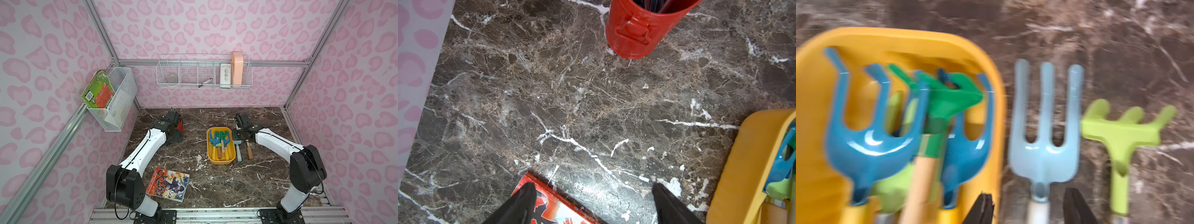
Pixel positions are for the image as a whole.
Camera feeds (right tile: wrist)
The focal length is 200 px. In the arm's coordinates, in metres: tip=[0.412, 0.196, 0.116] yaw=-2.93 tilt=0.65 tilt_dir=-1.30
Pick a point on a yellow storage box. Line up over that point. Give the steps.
Yellow storage box: at (796, 102)
Going straight down, the gripper lands at: (1027, 168)
Offset right in the image ≈ -0.172 m
Offset up in the image ≈ 0.049 m
Image right, in the arm's axes = (cos(yaw), sin(yaw)) = (cos(-2.93), sin(-2.93)) = (-0.978, -0.210)
Image up, in the arm's axes = (-sin(yaw), cos(yaw)) = (0.210, -0.978)
Move = offset right × image right + offset up × image up = -0.172 × (-0.978, -0.210) + 0.049 × (0.210, -0.978) = (0.179, -0.012) m
Target = tip + move = (0.412, 0.196) + (0.179, -0.012) = (0.591, 0.184) m
Distance to move = √(0.179² + (-0.012)²) = 0.179 m
Lined up before the move (within 0.02 m)? 0.179 ≥ 0.02, so no
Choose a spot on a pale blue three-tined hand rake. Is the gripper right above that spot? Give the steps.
Pale blue three-tined hand rake: at (1043, 155)
Going straight down, the gripper lands at: (1027, 168)
Offset right in the image ≈ 0.016 m
Offset up in the image ≈ 0.011 m
Image right, in the arm's axes = (cos(yaw), sin(yaw)) = (cos(-2.93), sin(-2.93)) = (-0.978, -0.210)
Image up, in the arm's axes = (-sin(yaw), cos(yaw)) = (0.210, -0.978)
Move = offset right × image right + offset up × image up = 0.016 × (-0.978, -0.210) + 0.011 × (0.210, -0.978) = (-0.013, -0.014) m
Target = tip + move = (0.412, 0.196) + (-0.013, -0.014) = (0.399, 0.182) m
Distance to move = √((-0.013)² + (-0.014)²) = 0.019 m
Lined up (within 0.02 m)? 0.019 < 0.02, so yes
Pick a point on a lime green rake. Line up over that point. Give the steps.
Lime green rake: at (1122, 130)
Going straight down, the gripper lands at: (1027, 168)
Offset right in the image ≈ 0.090 m
Offset up in the image ≈ 0.033 m
Image right, in the arm's axes = (cos(yaw), sin(yaw)) = (cos(-2.93), sin(-2.93)) = (-0.978, -0.210)
Image up, in the arm's axes = (-sin(yaw), cos(yaw)) = (0.210, -0.978)
Move = offset right × image right + offset up × image up = 0.090 × (-0.978, -0.210) + 0.033 × (0.210, -0.978) = (-0.081, -0.051) m
Target = tip + move = (0.412, 0.196) + (-0.081, -0.051) = (0.331, 0.145) m
Distance to move = √((-0.081)² + (-0.051)²) = 0.096 m
Lined up before the move (within 0.02 m)? 0.096 ≥ 0.02, so no
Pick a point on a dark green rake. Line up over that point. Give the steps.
Dark green rake: at (951, 99)
Going straight down, the gripper lands at: (1027, 168)
Offset right in the image ≈ -0.068 m
Offset up in the image ≈ 0.058 m
Image right, in the arm's axes = (cos(yaw), sin(yaw)) = (cos(-2.93), sin(-2.93)) = (-0.978, -0.210)
Image up, in the arm's axes = (-sin(yaw), cos(yaw)) = (0.210, -0.978)
Move = offset right × image right + offset up × image up = -0.068 × (-0.978, -0.210) + 0.058 × (0.210, -0.978) = (0.079, -0.042) m
Target = tip + move = (0.412, 0.196) + (0.079, -0.042) = (0.491, 0.154) m
Distance to move = √(0.079² + (-0.042)²) = 0.089 m
Lined up before the move (within 0.02 m)? 0.089 ≥ 0.02, so no
